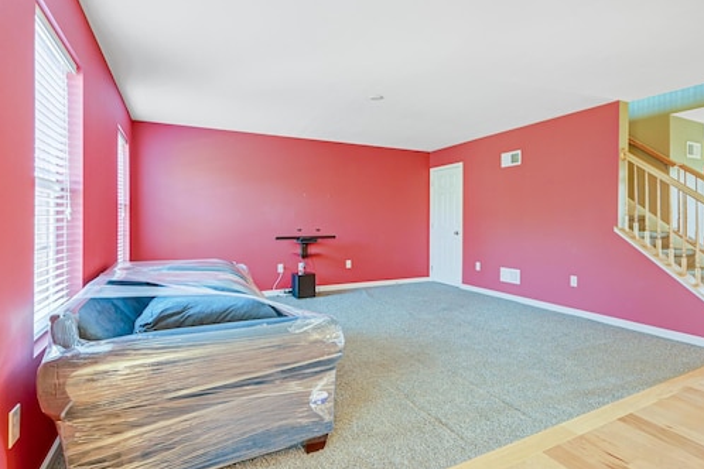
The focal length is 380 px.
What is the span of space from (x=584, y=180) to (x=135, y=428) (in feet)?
14.2

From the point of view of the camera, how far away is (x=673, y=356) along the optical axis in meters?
2.70

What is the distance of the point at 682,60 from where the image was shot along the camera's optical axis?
103 inches

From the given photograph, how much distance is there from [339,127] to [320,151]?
0.80 metres

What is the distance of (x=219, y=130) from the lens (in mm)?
5182

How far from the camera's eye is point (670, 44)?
2416mm

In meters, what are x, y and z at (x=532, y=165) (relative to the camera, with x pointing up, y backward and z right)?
(0.85, -4.53, 2.25)

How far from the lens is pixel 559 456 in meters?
1.58

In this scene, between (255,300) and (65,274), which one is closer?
(255,300)

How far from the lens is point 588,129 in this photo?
3843 millimetres

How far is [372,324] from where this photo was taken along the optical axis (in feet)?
12.6

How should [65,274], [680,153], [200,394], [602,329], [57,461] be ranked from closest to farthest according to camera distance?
1. [200,394]
2. [57,461]
3. [65,274]
4. [602,329]
5. [680,153]

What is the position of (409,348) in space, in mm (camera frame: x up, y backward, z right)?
(-945, -3087, 484)

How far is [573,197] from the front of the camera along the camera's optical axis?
13.2 ft

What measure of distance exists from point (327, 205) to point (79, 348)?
4514 mm

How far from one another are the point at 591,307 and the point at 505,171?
2.03 m

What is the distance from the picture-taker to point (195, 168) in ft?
16.7

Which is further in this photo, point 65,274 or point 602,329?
point 602,329

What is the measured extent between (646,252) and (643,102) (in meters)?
1.98

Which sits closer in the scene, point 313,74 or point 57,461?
point 57,461

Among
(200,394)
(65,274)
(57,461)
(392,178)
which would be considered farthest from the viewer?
(392,178)

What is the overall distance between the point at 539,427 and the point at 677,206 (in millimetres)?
3719

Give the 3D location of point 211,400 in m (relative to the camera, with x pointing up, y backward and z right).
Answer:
(-0.63, -1.48, -0.53)
